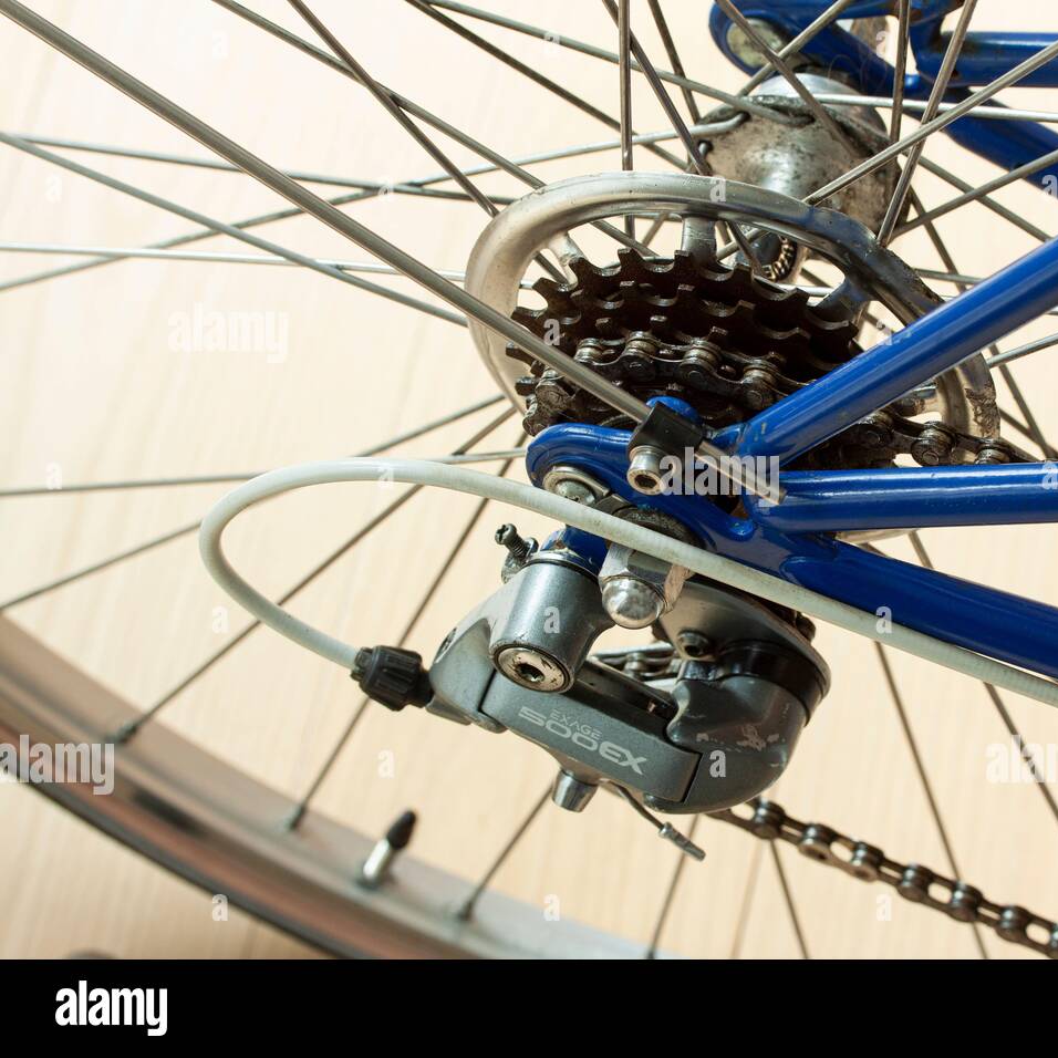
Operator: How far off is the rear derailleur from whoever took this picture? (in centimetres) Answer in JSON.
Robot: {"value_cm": 51.1}
